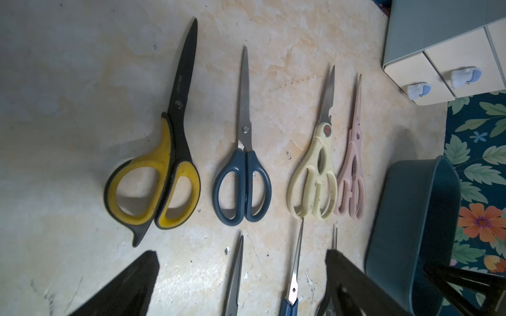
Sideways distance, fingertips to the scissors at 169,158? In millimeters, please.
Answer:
Just about 61 mm to the left.
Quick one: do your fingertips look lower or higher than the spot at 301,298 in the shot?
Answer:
In the shot, the fingertips appear higher than the spot at 301,298.
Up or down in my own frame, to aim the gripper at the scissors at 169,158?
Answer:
It's up in the gripper's frame.
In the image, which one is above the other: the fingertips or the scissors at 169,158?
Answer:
The scissors at 169,158 appears above the fingertips in the image.
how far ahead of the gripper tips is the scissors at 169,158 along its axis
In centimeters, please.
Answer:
Close to 7 cm.
